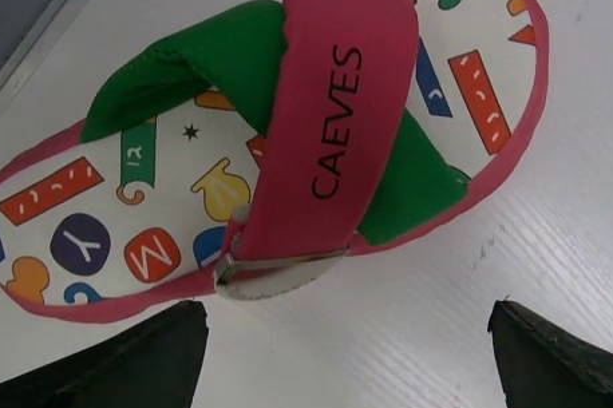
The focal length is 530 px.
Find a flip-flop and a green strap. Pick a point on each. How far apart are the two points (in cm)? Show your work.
Flip-flop: at (386, 91), depth ≈ 16.4 cm
Green strap: at (232, 52), depth ≈ 15.3 cm
Offset in the image plane ≈ 4.6 cm
Depth offset = 16.4 - 15.3 = 1.1 cm
Total distance = sqrt(offset in the image plane^2 + depth offset^2) = sqrt(4.6^2 + 1.1^2) = 4.7 cm
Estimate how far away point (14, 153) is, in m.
0.248
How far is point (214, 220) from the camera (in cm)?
22.0
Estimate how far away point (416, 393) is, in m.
0.277
